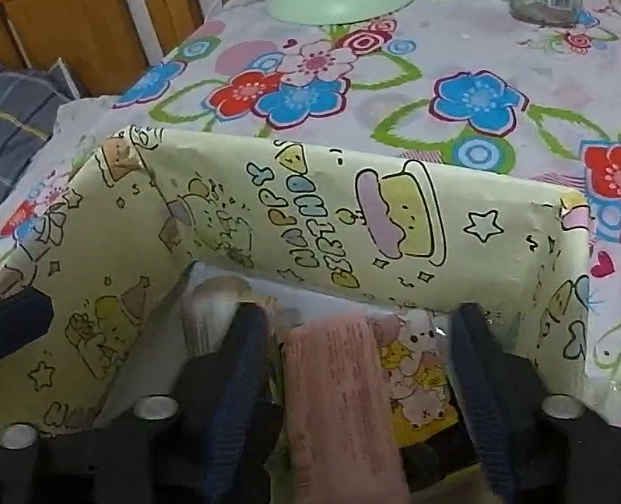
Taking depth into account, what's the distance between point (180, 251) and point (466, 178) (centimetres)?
15.6
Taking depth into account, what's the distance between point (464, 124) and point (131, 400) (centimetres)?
27.5
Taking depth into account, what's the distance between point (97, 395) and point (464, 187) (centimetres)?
18.6
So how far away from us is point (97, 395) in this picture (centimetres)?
20.6
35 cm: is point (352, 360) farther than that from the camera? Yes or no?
no
